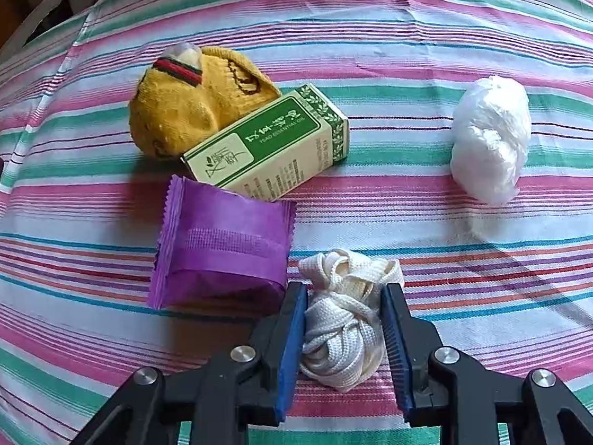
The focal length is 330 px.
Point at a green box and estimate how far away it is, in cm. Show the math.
Pixel: (270, 144)
Endpoints: (213, 186), (339, 111)
Size in pixels = √((339 − 213)² + (186 − 111)²) = 147 px
Physical size ≈ 6.4 cm
Distance from the camera = focal length × physical size / size in pixels = 330 × 6.4 / 147 = 14.4 cm
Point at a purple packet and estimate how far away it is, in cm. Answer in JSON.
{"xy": [222, 250], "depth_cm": 10.9}
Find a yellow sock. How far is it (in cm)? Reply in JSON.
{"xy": [181, 106], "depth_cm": 13.1}
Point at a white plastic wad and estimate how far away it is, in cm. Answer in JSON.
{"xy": [494, 138], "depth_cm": 13.0}
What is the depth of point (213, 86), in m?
0.140
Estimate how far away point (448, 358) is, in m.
0.077
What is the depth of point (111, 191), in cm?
15.6
